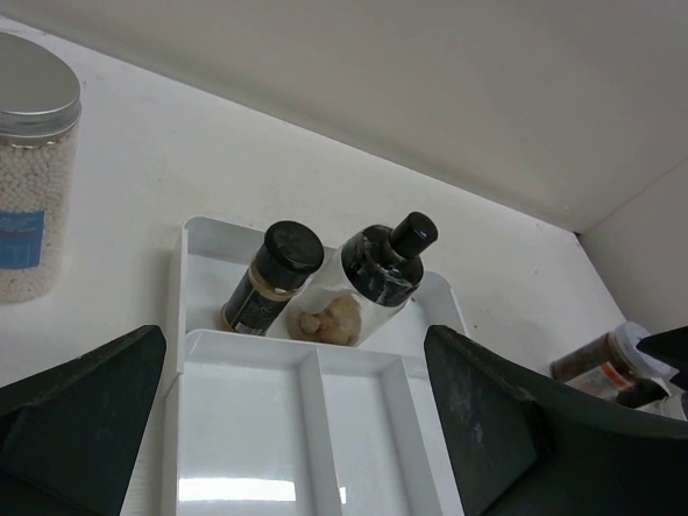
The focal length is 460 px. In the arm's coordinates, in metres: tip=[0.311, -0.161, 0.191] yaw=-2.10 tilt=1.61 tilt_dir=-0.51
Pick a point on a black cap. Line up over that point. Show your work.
Black cap: at (290, 253)
Where the gripper would land: (172, 476)
Offset right in the picture ≈ 0.029 m
Offset up in the picture ≈ 0.114 m
Picture right, in the arm's axes = (cos(yaw), sin(yaw)) = (cos(-2.10), sin(-2.10)) = (-0.505, -0.863)
Picture up, in the arm's axes = (-sin(yaw), cos(yaw)) = (0.863, -0.505)
Move = offset right * picture right + offset up * picture up = 0.029 * (-0.505, -0.863) + 0.114 * (0.863, -0.505) = (0.084, -0.083) m
New position = tip + move = (0.311, -0.161) + (0.084, -0.083) = (0.395, -0.244) m
Length of the move = sqrt(0.084^2 + (-0.083)^2) = 0.118 m
Lined up already (within 0.02 m)? 0.118 >= 0.02, so no
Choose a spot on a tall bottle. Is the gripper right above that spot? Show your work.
Tall bottle: at (370, 276)
Where the gripper would land: (172, 476)
Offset right in the picture ≈ 0.090 m
Offset up in the picture ≈ 0.123 m
Picture right, in the arm's axes = (cos(yaw), sin(yaw)) = (cos(-2.10), sin(-2.10)) = (-0.505, -0.863)
Picture up, in the arm's axes = (-sin(yaw), cos(yaw)) = (0.863, -0.505)
Move = offset right * picture right + offset up * picture up = 0.090 * (-0.505, -0.863) + 0.123 * (0.863, -0.505) = (0.061, -0.140) m
New position = tip + move = (0.311, -0.161) + (0.061, -0.140) = (0.372, -0.301) m
Length of the move = sqrt(0.061^2 + (-0.140)^2) = 0.153 m
Lined up (within 0.02 m)? 0.153 >= 0.02, so no
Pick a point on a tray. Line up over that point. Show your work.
Tray: at (306, 451)
Where the gripper would land: (172, 476)
Offset right in the picture ≈ 0.096 m
Offset up in the picture ≈ 0.041 m
Picture right, in the arm's axes = (cos(yaw), sin(yaw)) = (cos(-2.10), sin(-2.10)) = (-0.505, -0.863)
Picture up, in the arm's axes = (-sin(yaw), cos(yaw)) = (0.863, -0.505)
Move = offset right * picture right + offset up * picture up = 0.096 * (-0.505, -0.863) + 0.041 * (0.863, -0.505) = (-0.013, -0.104) m
New position = tip + move = (0.311, -0.161) + (-0.013, -0.104) = (0.298, -0.265) m
Length of the move = sqrt((-0.013)^2 + (-0.104)^2) = 0.105 m
Lined up already (within 0.02 m)? 0.105 >= 0.02, so no
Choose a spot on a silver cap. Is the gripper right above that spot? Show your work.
Silver cap: at (6, 86)
Where the gripper would land: (172, 476)
Offset right in the picture ≈ -0.128 m
Offset up in the picture ≈ 0.108 m
Picture right, in the arm's axes = (cos(yaw), sin(yaw)) = (cos(-2.10), sin(-2.10)) = (-0.505, -0.863)
Picture up, in the arm's axes = (-sin(yaw), cos(yaw)) = (0.863, -0.505)
Move = offset right * picture right + offset up * picture up = -0.128 * (-0.505, -0.863) + 0.108 * (0.863, -0.505) = (0.158, 0.056) m
New position = tip + move = (0.311, -0.161) + (0.158, 0.056) = (0.469, -0.105) m
Length of the move = sqrt(0.158^2 + 0.056^2) = 0.168 m
Lined up (within 0.02 m)? 0.168 >= 0.02, so no
